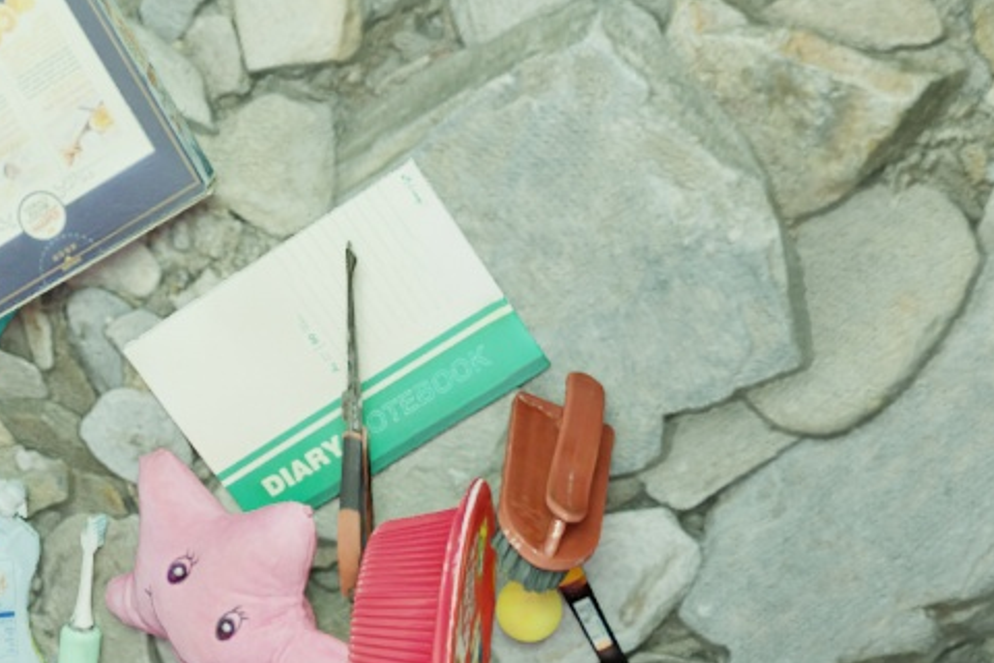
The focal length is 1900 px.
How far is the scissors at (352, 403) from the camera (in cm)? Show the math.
Edges: (355, 252), (352, 595)
Real span across the view ≈ 19.8 cm
Span in pixels = √((355 − 352)² + (595 − 252)²) = 343 px
Depth = focal length × real span / span in pixels = 1900 × 19.8 / 343 = 109.7 cm
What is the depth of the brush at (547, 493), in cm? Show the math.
Edges: (570, 373), (542, 588)
Real span across the view ≈ 12.2 cm
Span in pixels = √((570 − 542)² + (588 − 373)²) = 217 px
Depth = focal length × real span / span in pixels = 1900 × 12.2 / 217 = 106.8 cm
